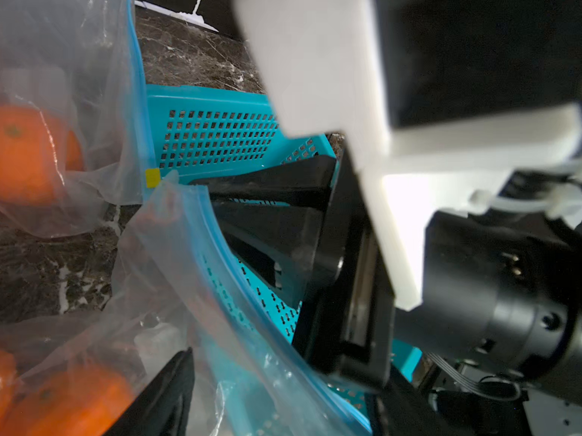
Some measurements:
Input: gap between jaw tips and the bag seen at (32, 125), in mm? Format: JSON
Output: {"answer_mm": 240}
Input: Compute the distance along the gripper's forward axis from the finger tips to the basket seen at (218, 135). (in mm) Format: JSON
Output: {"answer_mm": 262}
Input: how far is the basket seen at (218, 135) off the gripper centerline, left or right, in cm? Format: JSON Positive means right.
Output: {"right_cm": -7}
